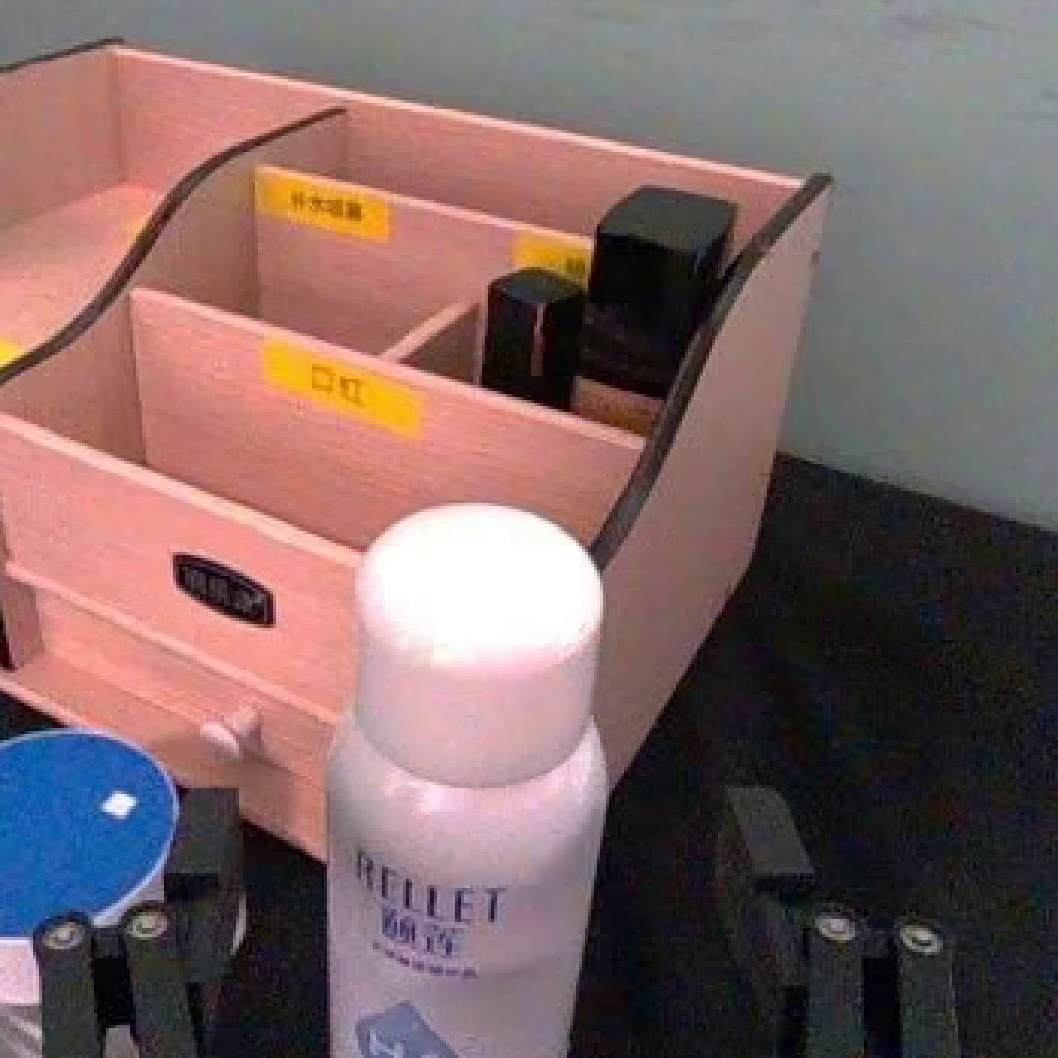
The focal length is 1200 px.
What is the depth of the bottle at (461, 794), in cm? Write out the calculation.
True size ≈ 4.1 cm
Opposite edges: (328, 794), (604, 794)
Apparent size = 604 − 328 = 276 px
Distance from the camera = focal length × true size ÷ apparent size = 1200 × 4.1 ÷ 276 = 17.8 cm
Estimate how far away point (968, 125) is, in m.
0.40
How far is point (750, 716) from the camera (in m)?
0.35
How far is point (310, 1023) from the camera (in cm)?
27.1
